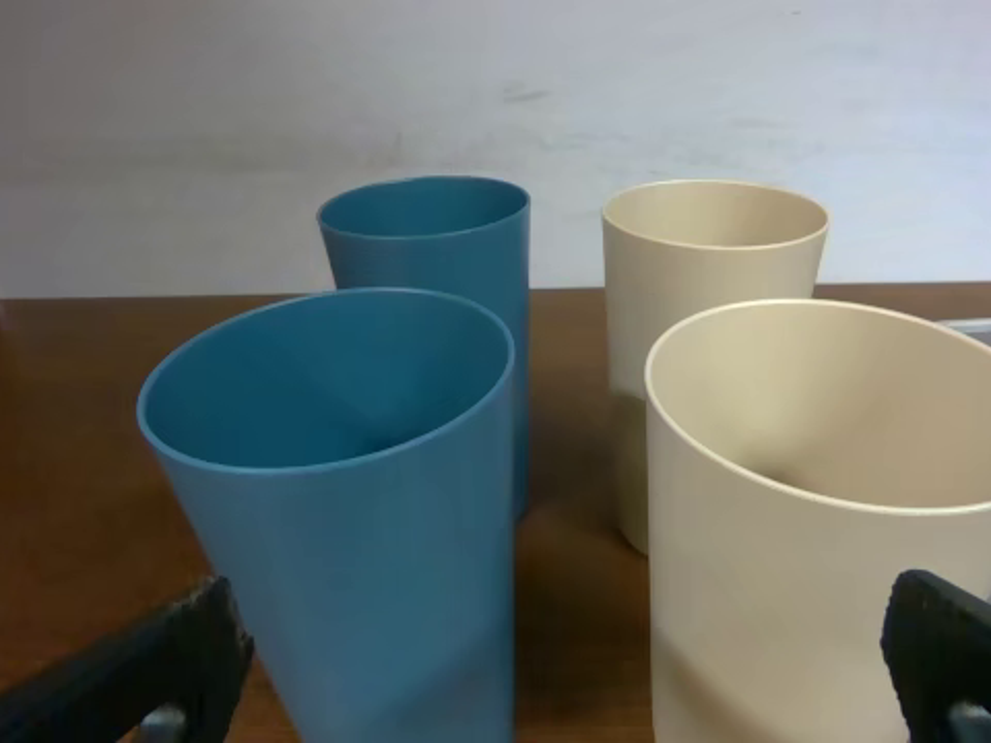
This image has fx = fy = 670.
To be in line with the blue cup @ [325, 411], the fingertips should slide 7.6 cm to the left.
